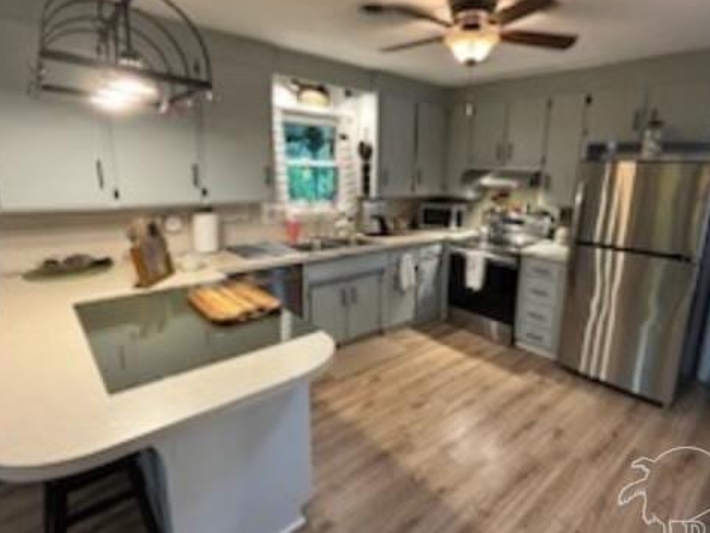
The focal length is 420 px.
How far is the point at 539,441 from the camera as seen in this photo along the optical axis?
236 centimetres

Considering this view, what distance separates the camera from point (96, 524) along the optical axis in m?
2.00

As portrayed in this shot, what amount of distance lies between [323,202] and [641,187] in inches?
101

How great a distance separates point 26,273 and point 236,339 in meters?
1.71

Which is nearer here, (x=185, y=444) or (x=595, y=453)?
(x=185, y=444)

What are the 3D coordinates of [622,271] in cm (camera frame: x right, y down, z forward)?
(186, 3, 268)

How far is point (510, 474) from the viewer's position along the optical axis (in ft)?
6.98

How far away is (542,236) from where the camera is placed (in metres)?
3.66

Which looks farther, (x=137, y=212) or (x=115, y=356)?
(x=137, y=212)

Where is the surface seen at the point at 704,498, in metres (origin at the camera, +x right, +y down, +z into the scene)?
(1.72, 1.14, 1.90)

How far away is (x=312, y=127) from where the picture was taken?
369 cm

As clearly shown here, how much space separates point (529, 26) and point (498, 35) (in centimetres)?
61

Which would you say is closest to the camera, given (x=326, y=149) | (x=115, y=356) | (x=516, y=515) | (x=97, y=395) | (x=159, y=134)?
(x=97, y=395)

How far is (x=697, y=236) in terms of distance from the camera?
231 centimetres

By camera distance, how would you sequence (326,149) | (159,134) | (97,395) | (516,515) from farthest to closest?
(326,149)
(159,134)
(516,515)
(97,395)

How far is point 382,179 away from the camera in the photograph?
12.6ft

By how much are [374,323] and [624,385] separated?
6.49 ft

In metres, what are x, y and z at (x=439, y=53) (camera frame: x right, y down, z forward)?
(0.64, -1.59, 2.97)

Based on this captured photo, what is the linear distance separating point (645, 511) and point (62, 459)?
229cm

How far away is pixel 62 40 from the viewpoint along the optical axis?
90.9 inches

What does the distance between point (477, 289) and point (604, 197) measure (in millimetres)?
1380

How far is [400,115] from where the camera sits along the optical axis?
3835mm

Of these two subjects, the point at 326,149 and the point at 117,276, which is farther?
the point at 326,149
